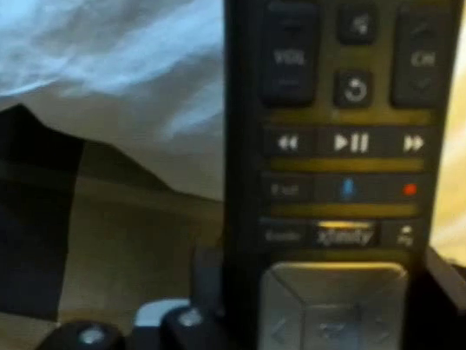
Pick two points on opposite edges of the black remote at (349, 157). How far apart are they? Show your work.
Real size ≈ 4.6 cm
Edge pixels: (227, 157), (439, 157)
Size in the image = 439 - 227 = 212 px
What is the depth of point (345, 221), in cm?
14.0
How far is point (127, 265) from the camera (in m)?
0.316
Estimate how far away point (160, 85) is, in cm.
23.9
